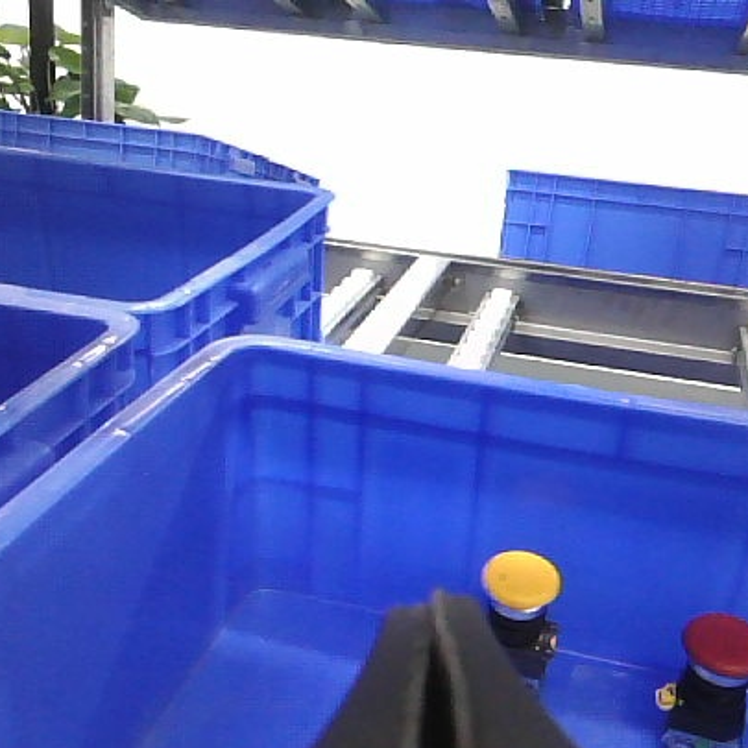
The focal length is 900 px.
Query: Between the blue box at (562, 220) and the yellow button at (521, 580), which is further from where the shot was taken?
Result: The blue box is more distant.
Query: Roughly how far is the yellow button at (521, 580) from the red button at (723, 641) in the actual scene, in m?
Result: 0.091 meters
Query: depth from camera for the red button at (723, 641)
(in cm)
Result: 39.7 centimeters.
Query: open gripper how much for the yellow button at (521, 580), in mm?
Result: It measures about 36 millimeters.
